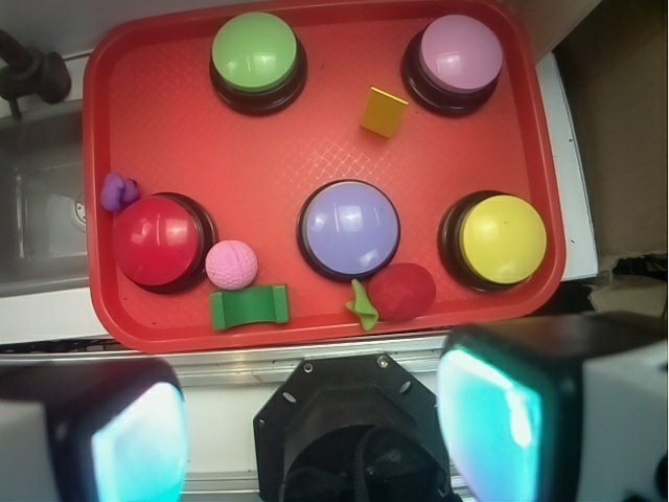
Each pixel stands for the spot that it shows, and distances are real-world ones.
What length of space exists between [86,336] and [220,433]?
0.464 ft

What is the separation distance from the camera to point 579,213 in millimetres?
307

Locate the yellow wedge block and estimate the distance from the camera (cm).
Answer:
(384,111), 26.6 cm

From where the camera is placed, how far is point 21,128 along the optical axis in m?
0.30

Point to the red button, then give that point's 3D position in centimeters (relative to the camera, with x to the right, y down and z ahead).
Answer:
(157,241), at (-12.1, -1.1, 25.7)

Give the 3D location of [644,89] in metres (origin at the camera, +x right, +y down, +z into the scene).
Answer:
(0.266, -0.136, 0.245)

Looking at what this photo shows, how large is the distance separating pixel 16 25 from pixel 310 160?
11.37 inches

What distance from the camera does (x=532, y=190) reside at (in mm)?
302

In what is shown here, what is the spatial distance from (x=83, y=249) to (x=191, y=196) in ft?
0.35

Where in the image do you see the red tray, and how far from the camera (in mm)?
[314, 141], 302 mm

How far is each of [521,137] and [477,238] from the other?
124mm

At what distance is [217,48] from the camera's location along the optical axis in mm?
275

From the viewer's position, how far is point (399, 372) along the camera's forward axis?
0.26 m

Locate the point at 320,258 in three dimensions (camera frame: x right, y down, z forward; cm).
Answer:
(0.2, 0.2, 26.6)

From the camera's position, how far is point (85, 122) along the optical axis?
0.29 meters

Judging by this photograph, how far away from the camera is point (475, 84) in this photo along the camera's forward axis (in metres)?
0.27

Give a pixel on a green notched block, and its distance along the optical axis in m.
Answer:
(249, 306), 0.274 m

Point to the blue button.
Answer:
(348, 227)

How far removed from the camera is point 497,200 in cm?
26.5

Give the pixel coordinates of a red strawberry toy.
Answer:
(404, 289)
